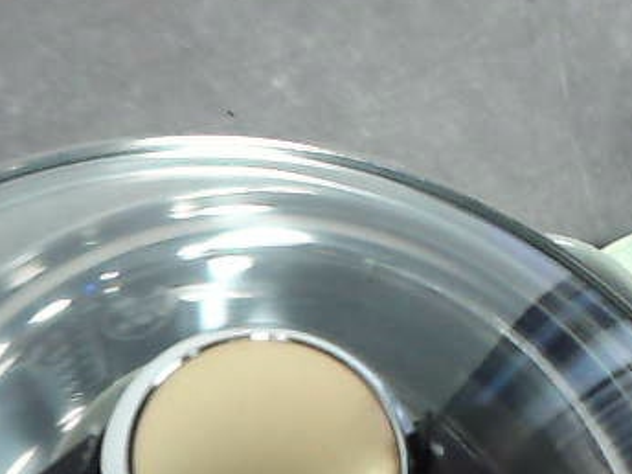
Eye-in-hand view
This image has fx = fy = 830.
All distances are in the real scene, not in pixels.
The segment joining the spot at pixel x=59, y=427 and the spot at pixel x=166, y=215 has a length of 5.3cm.
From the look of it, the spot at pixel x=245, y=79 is 52.0cm from the camera.
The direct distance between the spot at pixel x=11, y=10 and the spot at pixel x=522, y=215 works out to 34.4cm.
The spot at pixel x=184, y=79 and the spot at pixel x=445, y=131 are 16.2cm apart.
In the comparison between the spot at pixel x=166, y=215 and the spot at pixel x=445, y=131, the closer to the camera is the spot at pixel x=166, y=215.
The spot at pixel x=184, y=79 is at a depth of 51.5cm.
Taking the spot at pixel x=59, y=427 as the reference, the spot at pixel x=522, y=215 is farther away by 30.1cm.
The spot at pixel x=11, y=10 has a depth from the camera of 53.7cm.
